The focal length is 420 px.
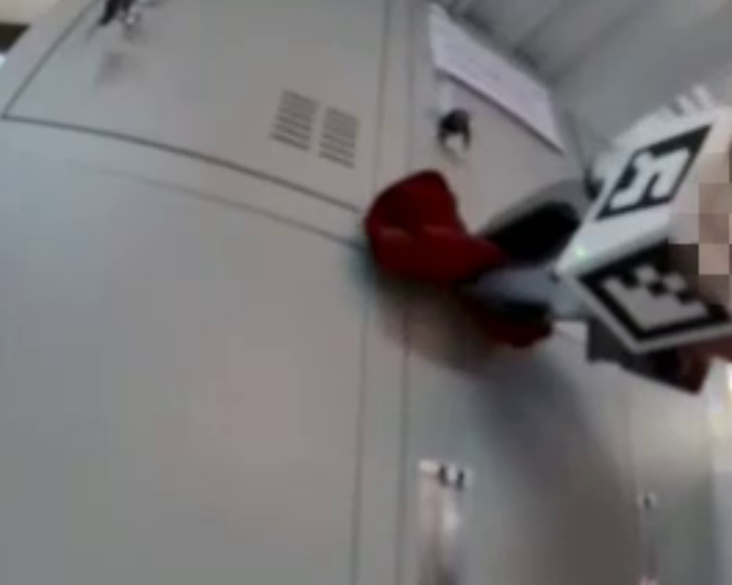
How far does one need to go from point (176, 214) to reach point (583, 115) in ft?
5.738

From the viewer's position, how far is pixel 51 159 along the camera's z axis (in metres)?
0.235

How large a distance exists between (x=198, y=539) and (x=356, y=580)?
0.303 feet

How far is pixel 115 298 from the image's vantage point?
213mm

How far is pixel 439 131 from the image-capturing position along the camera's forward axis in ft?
1.387

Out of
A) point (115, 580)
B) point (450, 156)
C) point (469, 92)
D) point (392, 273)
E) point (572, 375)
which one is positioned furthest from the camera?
point (469, 92)

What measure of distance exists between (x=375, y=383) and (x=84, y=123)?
256mm

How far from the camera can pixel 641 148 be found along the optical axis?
0.632 ft

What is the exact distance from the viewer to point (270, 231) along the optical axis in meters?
0.279

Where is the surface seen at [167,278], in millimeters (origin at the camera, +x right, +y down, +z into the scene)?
(-110, -12, 232)

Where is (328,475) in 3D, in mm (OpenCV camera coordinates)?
(-22, 100, 218)

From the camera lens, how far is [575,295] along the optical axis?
219mm

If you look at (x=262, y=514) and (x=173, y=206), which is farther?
(x=173, y=206)

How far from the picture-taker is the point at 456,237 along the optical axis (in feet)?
0.932

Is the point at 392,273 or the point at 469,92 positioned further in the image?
the point at 469,92

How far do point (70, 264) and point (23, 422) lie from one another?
0.088 metres

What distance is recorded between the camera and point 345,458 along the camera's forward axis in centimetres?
22.8

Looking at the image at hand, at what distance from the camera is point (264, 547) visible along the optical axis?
0.183m

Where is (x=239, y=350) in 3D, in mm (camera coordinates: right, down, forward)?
(-70, 30, 231)

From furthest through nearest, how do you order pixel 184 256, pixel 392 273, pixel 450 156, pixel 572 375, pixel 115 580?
1. pixel 450 156
2. pixel 572 375
3. pixel 392 273
4. pixel 184 256
5. pixel 115 580

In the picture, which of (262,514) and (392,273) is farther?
(392,273)

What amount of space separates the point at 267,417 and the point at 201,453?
41 millimetres

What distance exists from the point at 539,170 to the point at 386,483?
435 millimetres
